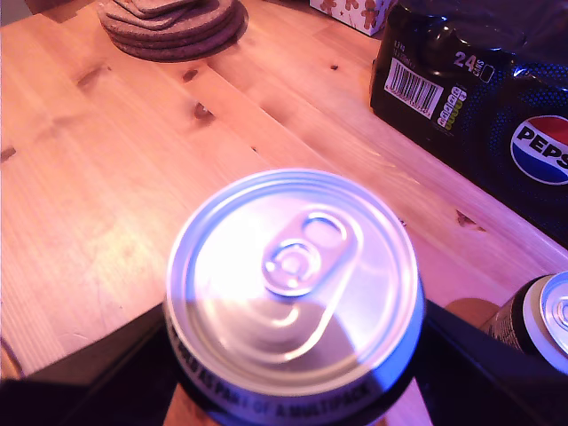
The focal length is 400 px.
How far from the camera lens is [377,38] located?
1.757ft

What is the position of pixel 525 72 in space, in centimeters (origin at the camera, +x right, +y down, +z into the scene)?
(17.9, -10.9, 30.7)

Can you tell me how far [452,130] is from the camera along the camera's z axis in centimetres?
37.7

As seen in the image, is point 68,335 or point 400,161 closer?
point 68,335

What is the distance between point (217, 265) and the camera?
0.290ft

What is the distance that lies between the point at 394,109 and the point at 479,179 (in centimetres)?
11.1

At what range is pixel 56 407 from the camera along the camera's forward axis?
6.6 cm

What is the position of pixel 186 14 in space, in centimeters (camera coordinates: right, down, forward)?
(-13.1, -25.4, 51.1)

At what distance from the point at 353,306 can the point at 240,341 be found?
2.4 centimetres

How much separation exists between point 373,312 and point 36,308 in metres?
0.329

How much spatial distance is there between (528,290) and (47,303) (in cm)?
34.1

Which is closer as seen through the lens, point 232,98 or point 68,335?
point 68,335

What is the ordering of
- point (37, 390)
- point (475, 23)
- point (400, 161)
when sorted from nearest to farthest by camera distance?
point (37, 390)
point (475, 23)
point (400, 161)

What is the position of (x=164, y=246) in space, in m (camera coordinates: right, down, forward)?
(-0.110, 0.027, 0.354)

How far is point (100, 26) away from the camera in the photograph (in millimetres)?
558

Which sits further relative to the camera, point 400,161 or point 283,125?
point 283,125

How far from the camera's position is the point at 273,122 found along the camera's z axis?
44.4 centimetres

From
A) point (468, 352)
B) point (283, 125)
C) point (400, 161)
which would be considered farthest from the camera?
point (283, 125)

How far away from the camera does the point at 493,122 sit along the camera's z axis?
0.341 meters

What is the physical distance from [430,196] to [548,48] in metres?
0.148

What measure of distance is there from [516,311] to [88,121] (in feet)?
1.453

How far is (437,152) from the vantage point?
40.3 centimetres

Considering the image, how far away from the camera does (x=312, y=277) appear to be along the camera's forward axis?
8.5cm
